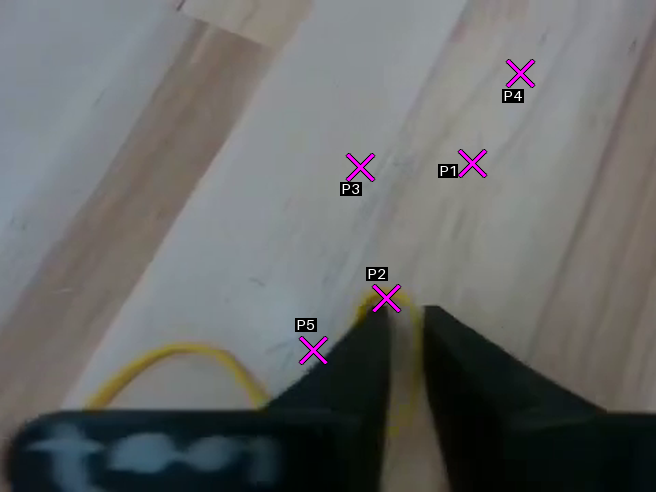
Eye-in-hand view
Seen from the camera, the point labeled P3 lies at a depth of 11.6 centimeters.
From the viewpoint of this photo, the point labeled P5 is 10.7 centimeters away.
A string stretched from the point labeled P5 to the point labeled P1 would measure 6.2 centimeters.
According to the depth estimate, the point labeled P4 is 11.6 centimeters from the camera.
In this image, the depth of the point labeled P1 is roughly 11.2 centimeters.
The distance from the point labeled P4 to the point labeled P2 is 7.1 centimeters.
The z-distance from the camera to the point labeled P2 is 10.7 centimeters.
